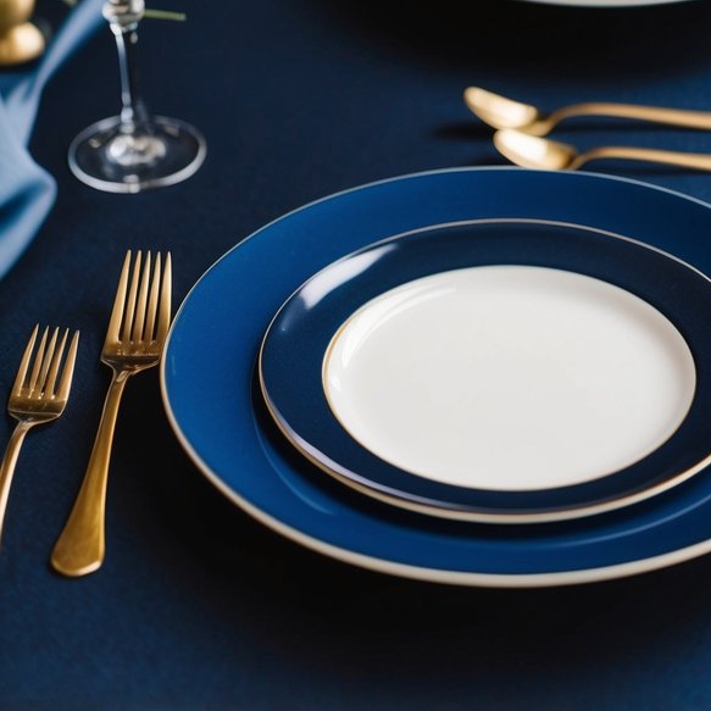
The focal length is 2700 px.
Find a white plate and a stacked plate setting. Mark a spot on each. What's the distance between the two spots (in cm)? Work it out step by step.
White plate: at (514, 389), depth ~ 110.7 cm
Stacked plate setting: at (511, 376), depth ~ 111.3 cm
Offset across the image ~ 0.5 cm
Depth offset = 111.3 - 110.7 = 0.6 cm
Total distance = sqrt(offset across the image**2 + depth offset**2) = sqrt(0.5**2 + 0.6**2) = 0.8 cm
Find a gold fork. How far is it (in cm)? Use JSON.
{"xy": [123, 360], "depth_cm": 115.0}
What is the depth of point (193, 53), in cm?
136.8
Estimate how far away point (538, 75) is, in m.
1.341
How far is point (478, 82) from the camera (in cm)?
133.3
